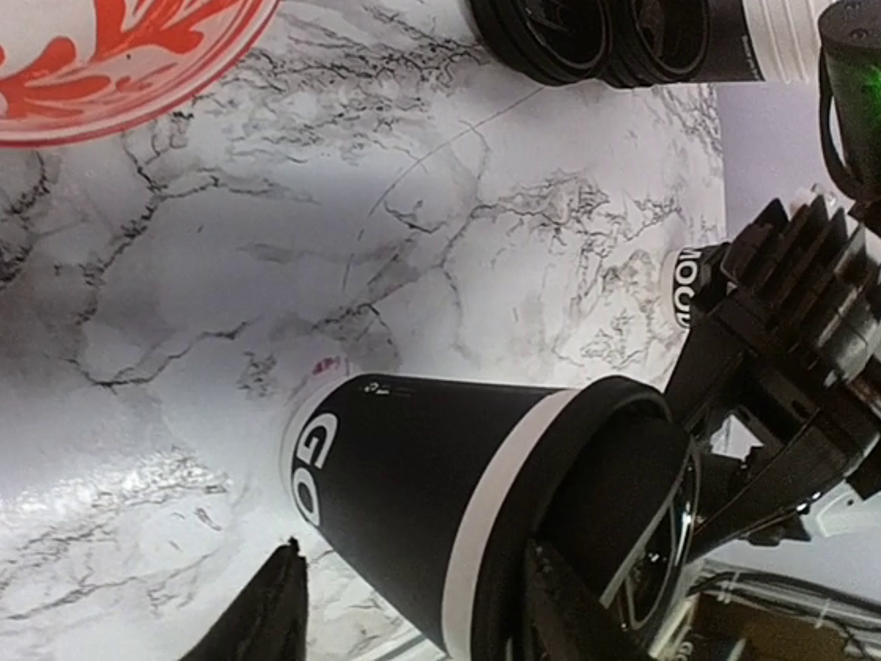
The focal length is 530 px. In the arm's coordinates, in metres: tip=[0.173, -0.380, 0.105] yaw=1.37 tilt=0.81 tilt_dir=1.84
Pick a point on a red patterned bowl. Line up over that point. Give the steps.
Red patterned bowl: at (55, 24)
Spot straight below the gripper: (214, 437)
Offset right in the picture ≈ -0.051 m
Offset up in the picture ≈ 0.126 m
Picture right, in the arm's axes = (cos(yaw), sin(yaw)) = (cos(1.37), sin(1.37)) = (0.199, 0.980)
Picture up, in the arm's axes = (-sin(yaw), cos(yaw)) = (-0.980, 0.199)
Move = offset right × picture right + offset up × picture up = -0.051 × (0.199, 0.980) + 0.126 × (-0.980, 0.199) = (-0.134, -0.025) m
New position = tip + move = (0.173, -0.380) + (-0.134, -0.025) = (0.039, -0.405) m
Distance to move = √((-0.134)² + (-0.025)²) = 0.136 m
Lined up before moving (within 0.02 m)? 0.136 ≥ 0.02, so no
